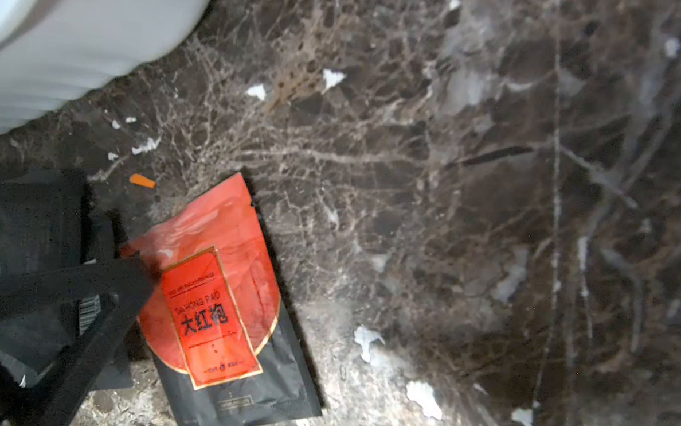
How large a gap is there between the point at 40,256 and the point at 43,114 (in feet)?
0.203

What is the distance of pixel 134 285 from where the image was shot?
137mm

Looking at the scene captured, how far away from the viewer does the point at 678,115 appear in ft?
0.331

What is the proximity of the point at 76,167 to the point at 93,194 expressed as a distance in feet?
0.054

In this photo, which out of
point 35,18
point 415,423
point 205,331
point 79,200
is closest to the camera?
point 35,18

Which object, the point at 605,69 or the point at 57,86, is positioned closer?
the point at 605,69

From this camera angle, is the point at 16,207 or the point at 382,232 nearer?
the point at 382,232

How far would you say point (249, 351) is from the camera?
14.4cm

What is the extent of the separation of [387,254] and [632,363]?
6.8cm

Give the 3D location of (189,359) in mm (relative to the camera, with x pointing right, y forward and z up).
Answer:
(-65, 153, -59)

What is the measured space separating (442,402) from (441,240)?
4.8 centimetres

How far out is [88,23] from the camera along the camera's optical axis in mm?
109

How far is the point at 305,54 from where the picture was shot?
0.437 feet

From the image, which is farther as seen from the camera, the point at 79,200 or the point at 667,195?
the point at 79,200

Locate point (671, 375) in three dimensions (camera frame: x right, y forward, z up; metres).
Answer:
(0.082, 0.102, -0.038)

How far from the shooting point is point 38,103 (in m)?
0.153

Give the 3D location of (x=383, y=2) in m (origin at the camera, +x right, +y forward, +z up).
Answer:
(0.011, 0.124, 0.056)

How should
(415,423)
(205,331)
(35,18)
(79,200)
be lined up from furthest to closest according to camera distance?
(79,200), (205,331), (415,423), (35,18)

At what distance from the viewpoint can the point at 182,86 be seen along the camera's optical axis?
0.152 m

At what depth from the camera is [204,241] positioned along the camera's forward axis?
0.147 m

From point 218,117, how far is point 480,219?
0.321 ft

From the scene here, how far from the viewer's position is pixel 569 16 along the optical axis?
0.108 m

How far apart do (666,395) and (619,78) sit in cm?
7.4
